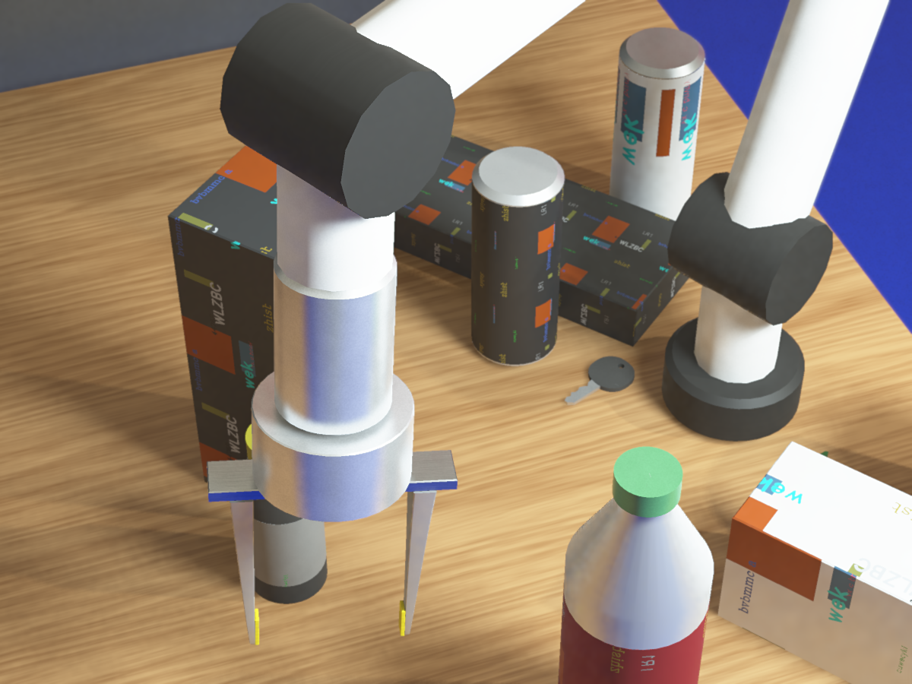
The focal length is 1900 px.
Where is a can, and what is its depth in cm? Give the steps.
Pixel: (516, 254)
Edge pixels: (471, 255), (560, 257)
Apparent size = √((560 - 471)² + (257 - 255)²) = 89 px
Physical size ≈ 5.2 cm
Distance = focal length · physical size / apparent size = 1900 · 5.2 / 89 = 111.0 cm
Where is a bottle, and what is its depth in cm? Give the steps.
Pixel: (636, 582)
Edge pixels: (565, 562), (713, 571)
Apparent size = √((713 - 565)² + (571 - 562)²) = 148 px
Physical size ≈ 6.7 cm
Distance = focal length · physical size / apparent size = 1900 · 6.7 / 148 = 86.0 cm
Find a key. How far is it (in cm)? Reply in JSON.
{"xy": [604, 378], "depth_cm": 115.1}
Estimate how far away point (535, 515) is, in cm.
107.6
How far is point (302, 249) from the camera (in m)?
0.761
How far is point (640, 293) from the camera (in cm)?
116.4
